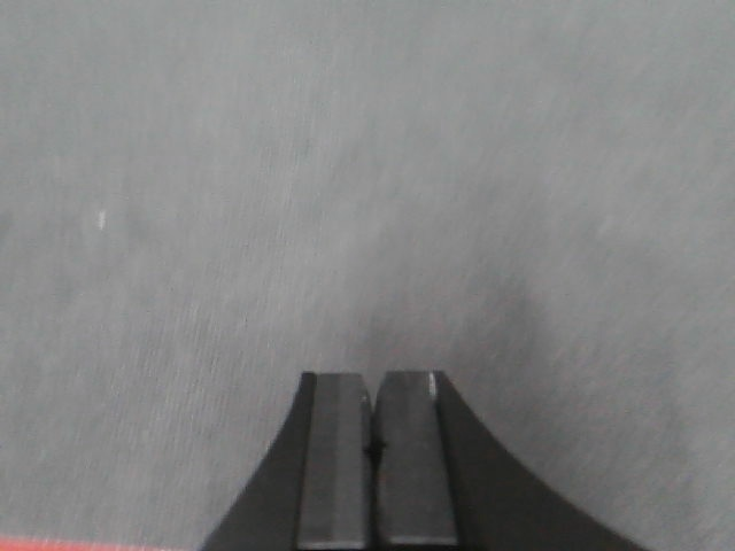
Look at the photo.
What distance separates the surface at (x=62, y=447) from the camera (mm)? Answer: approx. 215 millimeters
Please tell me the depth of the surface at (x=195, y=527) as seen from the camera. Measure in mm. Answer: approx. 199 millimeters
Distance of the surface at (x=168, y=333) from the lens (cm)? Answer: approx. 22.9 centimeters
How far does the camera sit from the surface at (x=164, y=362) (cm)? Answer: approx. 22.5 centimeters
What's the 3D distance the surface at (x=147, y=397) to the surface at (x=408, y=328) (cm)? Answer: approx. 10.4 centimeters
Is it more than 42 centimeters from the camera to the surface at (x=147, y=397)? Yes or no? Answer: no
